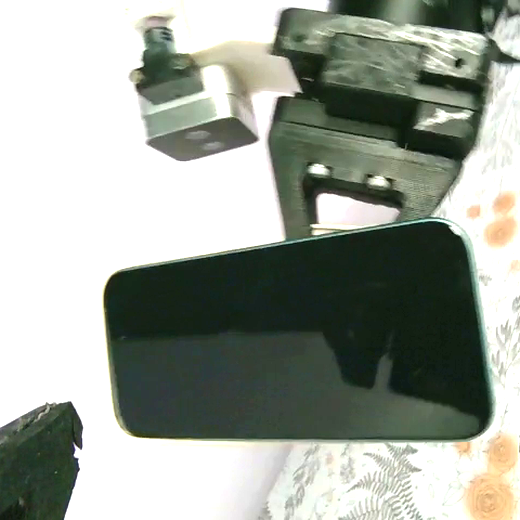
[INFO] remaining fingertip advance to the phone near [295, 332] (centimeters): 6.7
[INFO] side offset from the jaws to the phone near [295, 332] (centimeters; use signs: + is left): 0.1
